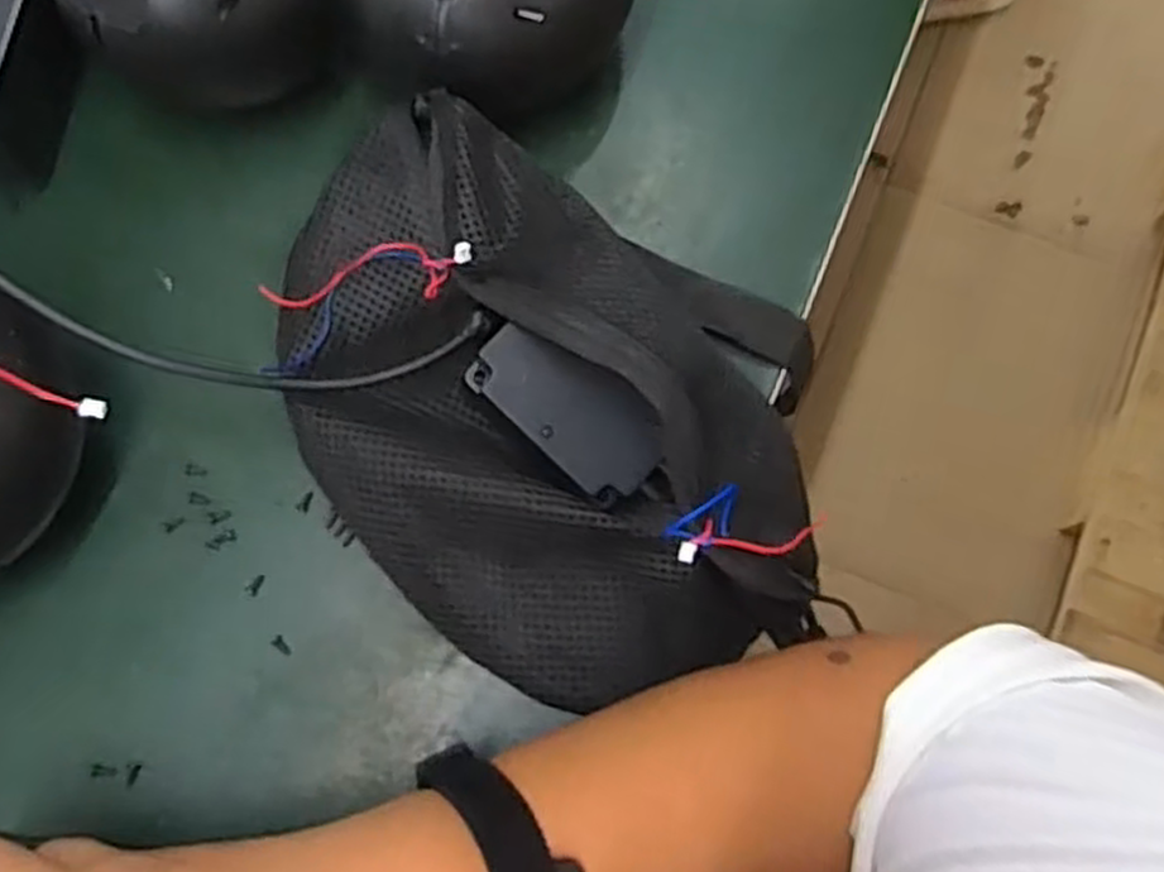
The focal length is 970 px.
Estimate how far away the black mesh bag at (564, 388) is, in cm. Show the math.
Edges: (279, 284), (822, 633)
True span ≈ 25.2 cm
Span in pixels = sqrt((822 - 279)^2 + (633 - 284)^2) = 645 px
Distance from the camera = focal length * true span / span in pixels = 970 * 25.2 / 645 = 37.9 cm
